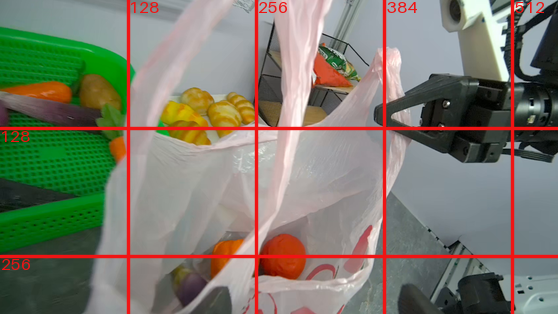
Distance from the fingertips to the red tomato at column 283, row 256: 11.0 inches.
